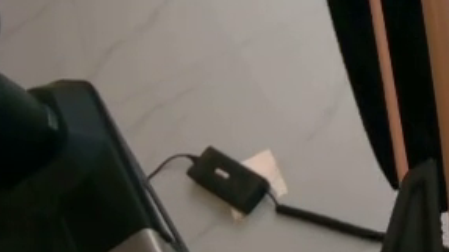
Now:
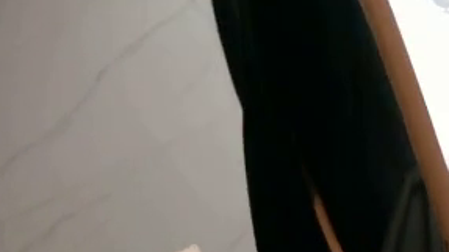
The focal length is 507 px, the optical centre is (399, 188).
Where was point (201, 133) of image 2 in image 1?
[278, 32]
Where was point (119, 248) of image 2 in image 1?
[204, 138]
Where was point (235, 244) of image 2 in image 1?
[309, 140]
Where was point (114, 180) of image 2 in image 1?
[199, 75]
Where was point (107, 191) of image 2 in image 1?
[192, 85]
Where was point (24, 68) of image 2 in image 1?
out of view
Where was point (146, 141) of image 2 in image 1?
[227, 38]
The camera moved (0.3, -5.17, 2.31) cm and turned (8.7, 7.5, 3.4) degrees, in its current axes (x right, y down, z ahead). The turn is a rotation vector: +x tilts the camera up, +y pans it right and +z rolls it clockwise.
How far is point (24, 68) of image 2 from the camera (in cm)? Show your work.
Same point in image 1: out of view, so can't triangulate
Depth by eye ≈ 167.2 cm
